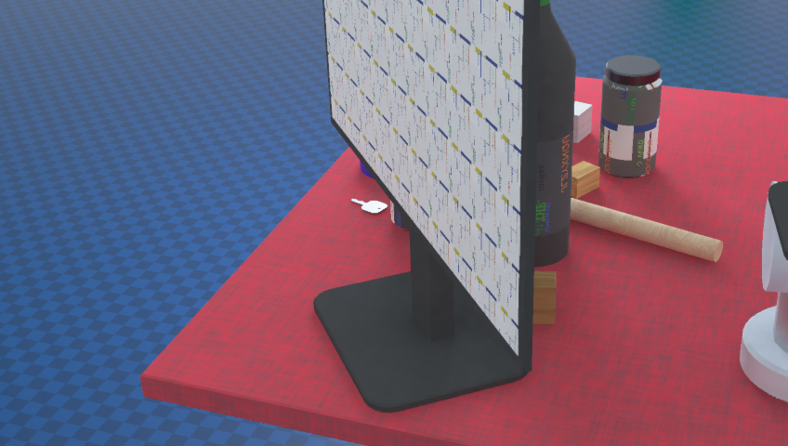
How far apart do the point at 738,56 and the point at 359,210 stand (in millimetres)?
2288

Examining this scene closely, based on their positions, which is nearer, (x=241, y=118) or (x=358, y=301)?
(x=358, y=301)

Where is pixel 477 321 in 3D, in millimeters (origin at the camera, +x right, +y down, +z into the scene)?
(86, 101, 1233)

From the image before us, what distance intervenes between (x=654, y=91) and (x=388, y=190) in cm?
43.1

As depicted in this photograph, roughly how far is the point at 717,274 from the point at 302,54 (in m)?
2.44

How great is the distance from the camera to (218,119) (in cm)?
320.6

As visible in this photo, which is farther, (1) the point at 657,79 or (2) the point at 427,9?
(1) the point at 657,79

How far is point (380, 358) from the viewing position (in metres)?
1.18

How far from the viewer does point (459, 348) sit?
3.908 ft

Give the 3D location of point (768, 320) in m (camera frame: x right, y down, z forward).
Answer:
(0.368, 0.095, 1.171)

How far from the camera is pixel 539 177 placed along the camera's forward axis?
4.213 ft

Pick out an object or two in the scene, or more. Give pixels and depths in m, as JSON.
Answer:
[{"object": "block", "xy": [584, 178], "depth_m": 1.473}, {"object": "key", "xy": [371, 206], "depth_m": 1.471}]

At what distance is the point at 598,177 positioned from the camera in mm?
1493

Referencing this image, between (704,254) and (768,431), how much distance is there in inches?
11.46

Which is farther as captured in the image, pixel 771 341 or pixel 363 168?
pixel 363 168

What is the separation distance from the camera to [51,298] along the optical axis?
2453 mm

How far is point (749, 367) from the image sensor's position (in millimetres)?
1137

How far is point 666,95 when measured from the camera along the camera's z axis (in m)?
1.74
